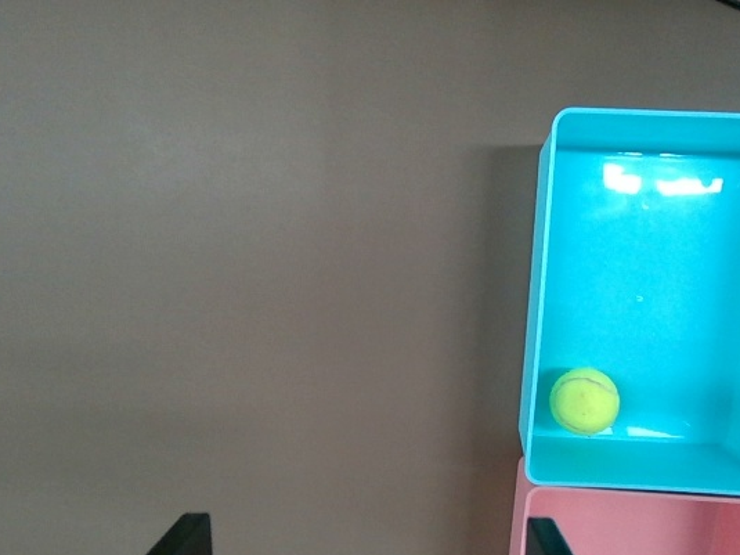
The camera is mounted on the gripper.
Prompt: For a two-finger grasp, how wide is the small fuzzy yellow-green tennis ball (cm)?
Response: Approx. 6.4 cm

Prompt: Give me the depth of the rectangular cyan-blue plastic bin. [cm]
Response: Approx. 52.9 cm

